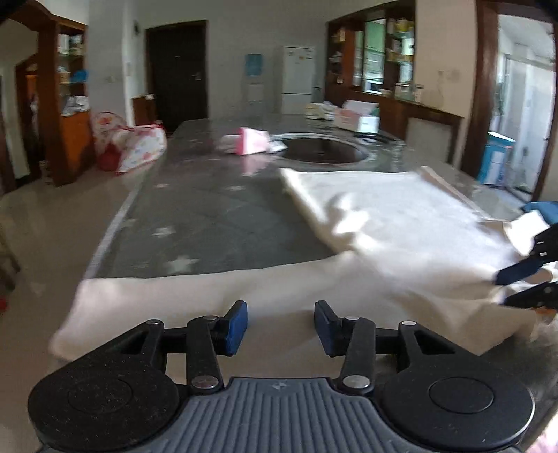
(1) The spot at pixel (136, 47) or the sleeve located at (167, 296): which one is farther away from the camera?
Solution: The spot at pixel (136, 47).
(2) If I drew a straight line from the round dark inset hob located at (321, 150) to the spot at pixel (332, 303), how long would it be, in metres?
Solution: Approximately 0.443 metres.
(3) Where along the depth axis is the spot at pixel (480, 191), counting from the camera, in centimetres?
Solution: The spot at pixel (480, 191) sits about 41.5 centimetres away.
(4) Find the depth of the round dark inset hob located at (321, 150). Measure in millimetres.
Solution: Maybe 541 millimetres.
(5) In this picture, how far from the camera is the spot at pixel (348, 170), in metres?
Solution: Its depth is about 0.435 metres.
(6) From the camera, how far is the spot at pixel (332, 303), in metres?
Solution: Maybe 0.180 metres.
